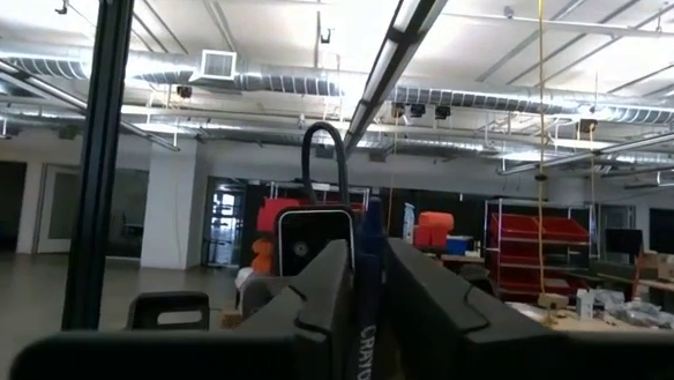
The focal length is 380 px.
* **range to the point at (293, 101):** 4.49 m
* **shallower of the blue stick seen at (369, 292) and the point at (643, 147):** the blue stick seen at (369, 292)
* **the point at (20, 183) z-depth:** 5.05 m
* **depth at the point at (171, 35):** 3.57 m
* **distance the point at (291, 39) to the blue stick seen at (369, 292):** 3.78 m
